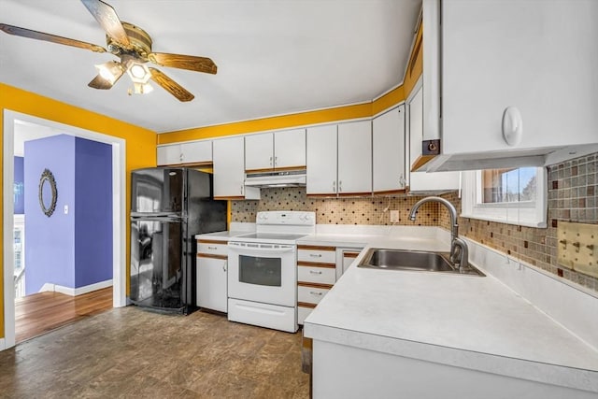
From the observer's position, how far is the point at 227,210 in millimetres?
3553

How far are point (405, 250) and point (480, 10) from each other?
155 cm

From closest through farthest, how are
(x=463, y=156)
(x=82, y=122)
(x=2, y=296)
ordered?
(x=463, y=156) < (x=2, y=296) < (x=82, y=122)

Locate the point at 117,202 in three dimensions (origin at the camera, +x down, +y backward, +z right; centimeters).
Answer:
(3, -313, -222)

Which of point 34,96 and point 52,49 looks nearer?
point 52,49

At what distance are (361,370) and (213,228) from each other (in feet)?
9.44

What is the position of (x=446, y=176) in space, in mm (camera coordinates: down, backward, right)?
(-154, -1696, 973)

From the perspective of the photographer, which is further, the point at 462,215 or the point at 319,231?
the point at 319,231

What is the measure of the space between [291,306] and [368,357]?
6.29 feet

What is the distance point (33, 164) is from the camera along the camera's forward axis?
402 cm

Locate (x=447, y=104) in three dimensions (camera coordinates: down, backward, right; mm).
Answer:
(-228, -613, 354)

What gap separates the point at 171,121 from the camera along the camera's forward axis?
126 inches

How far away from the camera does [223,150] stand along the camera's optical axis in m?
3.23

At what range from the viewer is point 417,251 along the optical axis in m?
1.83

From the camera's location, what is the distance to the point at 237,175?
10.3 feet

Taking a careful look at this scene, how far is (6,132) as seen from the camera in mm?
2238

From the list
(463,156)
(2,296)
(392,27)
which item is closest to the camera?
(463,156)

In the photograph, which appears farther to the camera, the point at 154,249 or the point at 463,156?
the point at 154,249

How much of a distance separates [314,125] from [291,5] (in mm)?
1489

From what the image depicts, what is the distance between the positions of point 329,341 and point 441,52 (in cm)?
80

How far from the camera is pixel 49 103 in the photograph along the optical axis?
2.52 m

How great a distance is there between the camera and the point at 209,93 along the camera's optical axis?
2418mm

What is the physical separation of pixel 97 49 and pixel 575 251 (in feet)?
7.27
